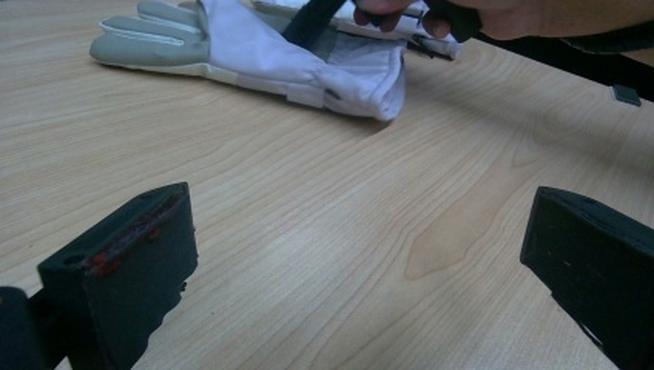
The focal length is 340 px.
Query: If I drew a straight line from the spot at pixel 503,290 to the spot at pixel 448,353, how long would it be? Use mm.
Result: 45
Query: What's the depth of the spot at pixel 387,124 in this frame? Use mm.
Result: 249
Query: How far apart, point to point, are the spot at pixel 37,193 and the spot at pixel 525,121? Use mm.
Result: 333
Query: Is the spot at pixel 525,121 at less than 600 mm from the camera?
Result: yes
Query: What distance separates the spot at pixel 323,22 from the spot at pixel 440,111? Use mm.
Result: 116
